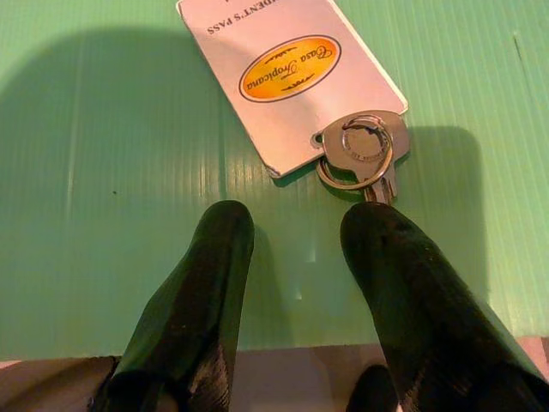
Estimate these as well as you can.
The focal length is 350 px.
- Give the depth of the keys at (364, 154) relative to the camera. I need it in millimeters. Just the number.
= 105
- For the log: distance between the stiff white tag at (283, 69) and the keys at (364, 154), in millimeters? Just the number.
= 45
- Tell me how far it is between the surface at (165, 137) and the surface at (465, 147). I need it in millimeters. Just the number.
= 104
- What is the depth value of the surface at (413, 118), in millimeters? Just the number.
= 117
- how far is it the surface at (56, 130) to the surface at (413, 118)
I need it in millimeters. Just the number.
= 135
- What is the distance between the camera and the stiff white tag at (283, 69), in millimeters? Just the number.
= 123
